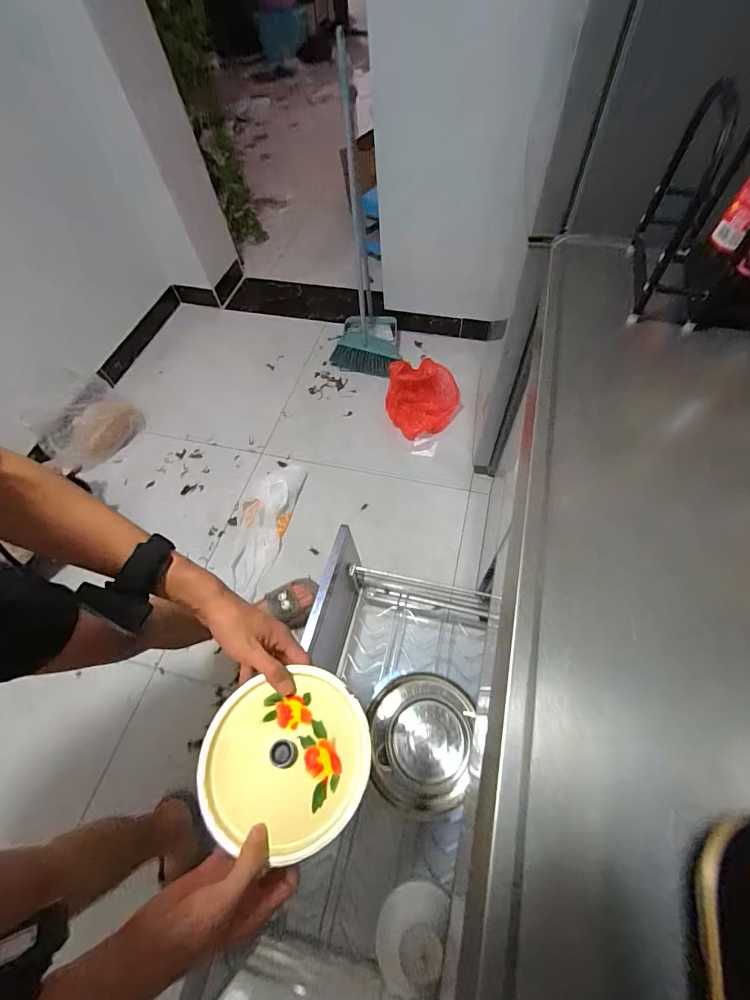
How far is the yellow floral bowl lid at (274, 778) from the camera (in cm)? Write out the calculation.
Edge pixels: (290, 666), (288, 867)
True size ≈ 20.0 cm
Apparent size = √((290 − 288)² + (867 − 666)²) = 201 px
Focal length ≈ 390 px
Distance = focal length × true size / apparent size = 390 × 20.0 / 201 = 38.8 cm
